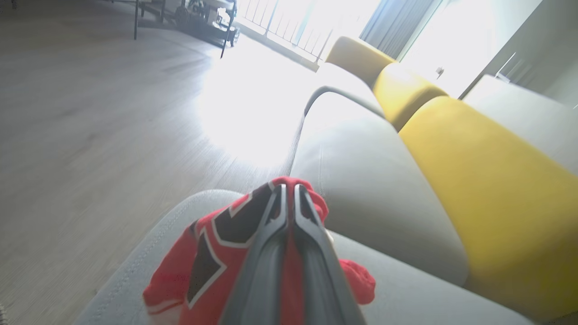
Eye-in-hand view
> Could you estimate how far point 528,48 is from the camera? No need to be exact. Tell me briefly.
The depth is 125 centimeters.
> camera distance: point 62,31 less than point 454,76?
Yes
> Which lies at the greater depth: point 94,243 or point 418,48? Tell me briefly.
Looks like point 418,48.
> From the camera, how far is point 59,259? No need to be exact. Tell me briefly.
51 centimeters.
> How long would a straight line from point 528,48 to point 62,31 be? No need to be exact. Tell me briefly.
279 centimeters or so.
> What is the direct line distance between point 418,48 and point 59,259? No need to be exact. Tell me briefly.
Roughly 311 centimeters.
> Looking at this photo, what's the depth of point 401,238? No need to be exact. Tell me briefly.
It's roughly 60 centimeters from the lens.
